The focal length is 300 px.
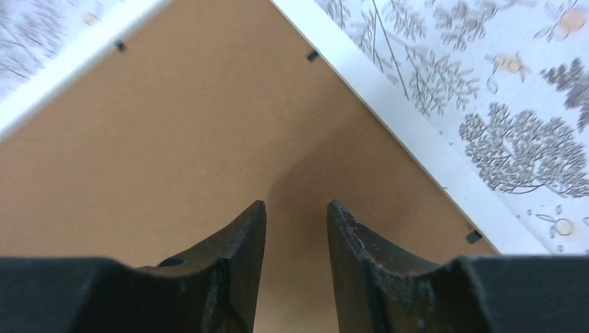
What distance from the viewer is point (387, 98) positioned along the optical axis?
0.165m

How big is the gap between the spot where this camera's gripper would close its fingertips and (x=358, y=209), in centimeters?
3.5

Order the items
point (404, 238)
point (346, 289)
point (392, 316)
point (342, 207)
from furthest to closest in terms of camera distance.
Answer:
point (404, 238) → point (342, 207) → point (346, 289) → point (392, 316)

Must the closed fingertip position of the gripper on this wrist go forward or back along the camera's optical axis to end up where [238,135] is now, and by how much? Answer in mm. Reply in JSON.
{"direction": "forward", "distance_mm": 21}

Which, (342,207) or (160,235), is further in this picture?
(160,235)

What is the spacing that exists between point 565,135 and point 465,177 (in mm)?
70

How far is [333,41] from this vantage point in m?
0.170

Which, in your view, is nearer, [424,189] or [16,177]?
[424,189]

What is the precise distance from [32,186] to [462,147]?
26.0cm

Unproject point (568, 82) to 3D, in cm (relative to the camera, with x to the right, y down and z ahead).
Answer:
(15.7, -5.0, 17.2)

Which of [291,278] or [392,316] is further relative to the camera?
[291,278]

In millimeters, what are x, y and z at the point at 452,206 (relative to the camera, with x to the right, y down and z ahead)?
(81, 19, 156)

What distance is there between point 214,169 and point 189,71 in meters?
0.062

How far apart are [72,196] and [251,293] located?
143 millimetres

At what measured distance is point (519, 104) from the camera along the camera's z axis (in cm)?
17.3

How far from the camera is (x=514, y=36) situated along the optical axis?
0.178 metres

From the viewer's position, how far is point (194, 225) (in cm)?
16.7

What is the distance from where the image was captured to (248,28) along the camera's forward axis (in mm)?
179

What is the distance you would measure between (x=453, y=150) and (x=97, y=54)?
21.8 centimetres

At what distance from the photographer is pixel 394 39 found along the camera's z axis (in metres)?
0.186

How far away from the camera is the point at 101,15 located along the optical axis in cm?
21.4

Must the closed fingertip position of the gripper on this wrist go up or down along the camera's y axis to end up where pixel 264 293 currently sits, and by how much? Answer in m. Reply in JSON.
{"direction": "down", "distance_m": 0.047}

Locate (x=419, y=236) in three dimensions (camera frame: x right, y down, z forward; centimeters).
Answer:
(6.3, 3.5, 15.6)

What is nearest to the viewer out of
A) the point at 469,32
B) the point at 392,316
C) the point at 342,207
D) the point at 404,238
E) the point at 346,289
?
the point at 392,316

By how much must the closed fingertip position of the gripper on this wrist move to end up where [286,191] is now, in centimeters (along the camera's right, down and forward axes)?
(-0.5, -0.6, 1.5)

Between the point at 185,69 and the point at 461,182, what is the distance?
0.551ft

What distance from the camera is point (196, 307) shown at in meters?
0.052
